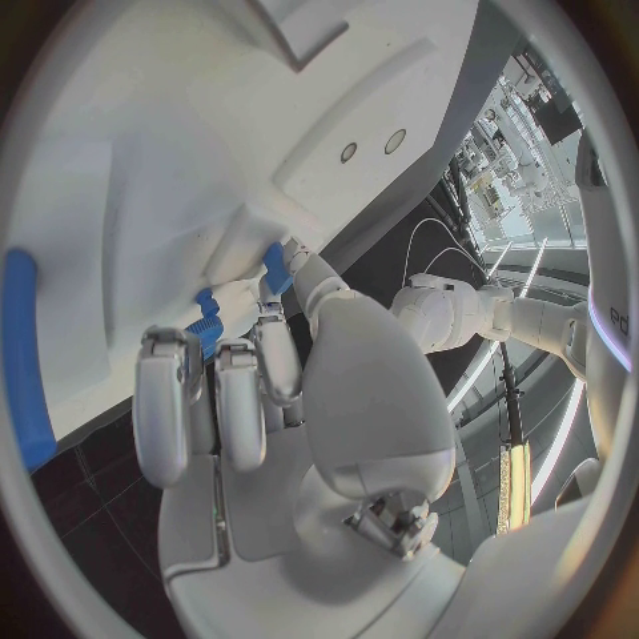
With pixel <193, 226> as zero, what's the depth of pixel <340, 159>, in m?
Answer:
0.02 metres
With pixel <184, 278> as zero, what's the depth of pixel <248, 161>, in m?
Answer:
-0.03 metres
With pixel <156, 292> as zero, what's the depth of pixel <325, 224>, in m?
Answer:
0.09 metres
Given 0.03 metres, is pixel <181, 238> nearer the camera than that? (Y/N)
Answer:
N
